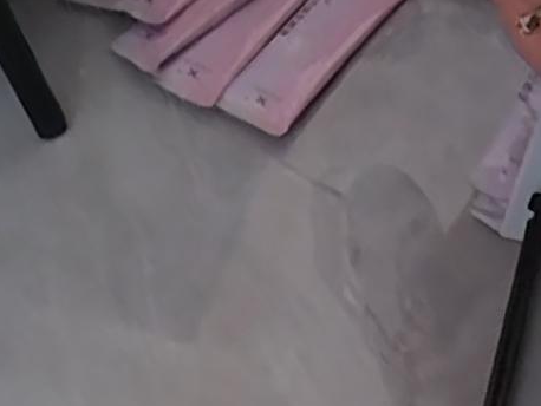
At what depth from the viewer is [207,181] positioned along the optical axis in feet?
1.642

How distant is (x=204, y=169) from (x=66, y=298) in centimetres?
11.9

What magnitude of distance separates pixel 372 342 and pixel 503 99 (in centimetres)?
17.6

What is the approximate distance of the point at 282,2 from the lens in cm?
54.9

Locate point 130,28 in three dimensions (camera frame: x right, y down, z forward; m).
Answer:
(-0.096, -0.119, 0.547)

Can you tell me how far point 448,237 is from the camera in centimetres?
46.6

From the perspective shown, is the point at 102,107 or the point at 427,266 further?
the point at 102,107

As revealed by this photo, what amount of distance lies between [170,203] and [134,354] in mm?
103

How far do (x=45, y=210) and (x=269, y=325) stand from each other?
16.4cm

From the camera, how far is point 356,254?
466 millimetres

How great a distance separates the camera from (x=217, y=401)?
1.422ft

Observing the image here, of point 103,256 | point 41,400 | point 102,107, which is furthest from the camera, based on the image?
point 102,107

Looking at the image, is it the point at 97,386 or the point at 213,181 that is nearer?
the point at 97,386

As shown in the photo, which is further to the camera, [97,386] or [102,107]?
[102,107]

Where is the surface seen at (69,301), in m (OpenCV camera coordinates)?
(-0.120, 0.059, 0.460)

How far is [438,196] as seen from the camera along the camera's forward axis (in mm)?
475

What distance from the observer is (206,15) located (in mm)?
540

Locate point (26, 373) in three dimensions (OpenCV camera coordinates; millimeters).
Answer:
(-138, 97, 437)

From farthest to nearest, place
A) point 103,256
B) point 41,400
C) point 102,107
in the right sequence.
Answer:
point 102,107 > point 103,256 > point 41,400

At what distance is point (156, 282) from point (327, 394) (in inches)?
4.82

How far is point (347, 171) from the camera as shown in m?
0.487

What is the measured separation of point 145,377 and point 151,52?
0.220 m

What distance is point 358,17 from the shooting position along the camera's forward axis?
541mm
